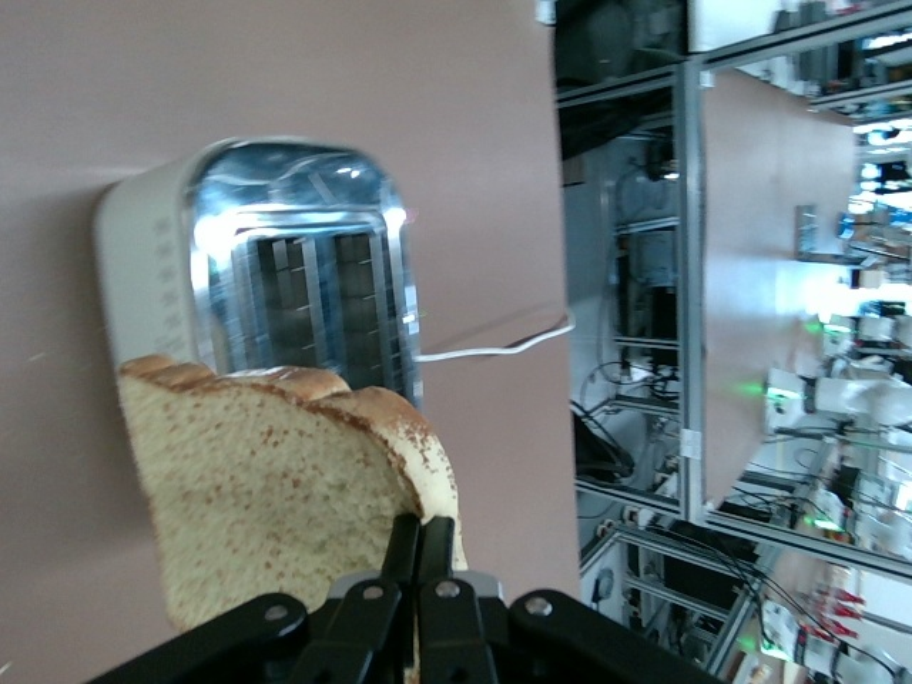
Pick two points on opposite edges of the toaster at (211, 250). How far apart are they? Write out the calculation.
Real size ≈ 22.3 cm
Opposite edges: (95, 235), (411, 278)
Size in the image = √((411 − 95)² + (278 − 235)²) = 319 px
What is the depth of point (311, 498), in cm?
17.3
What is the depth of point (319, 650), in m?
0.091
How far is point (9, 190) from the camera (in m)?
0.363
